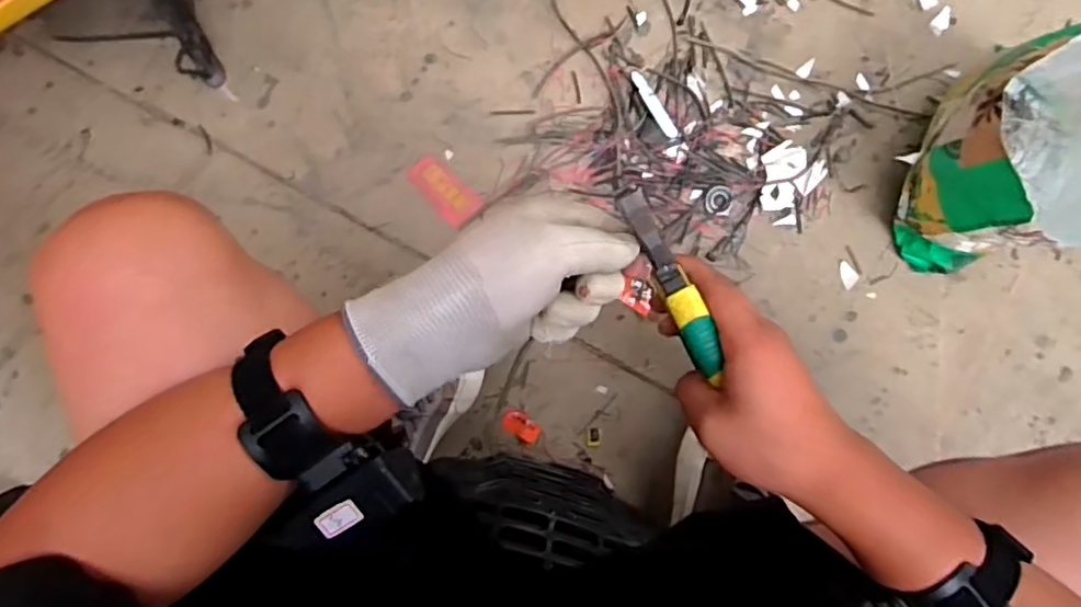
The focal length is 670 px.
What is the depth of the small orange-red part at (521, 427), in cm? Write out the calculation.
Edges: (504, 413), (537, 440)
Physical span ≈ 5.4 cm
Span in pixels = √((537 − 504)² + (440 − 413)²) = 43 px
Depth = focal length × physical span ÷ span in pixels = 670 × 5.4 ÷ 43 = 84.1 cm
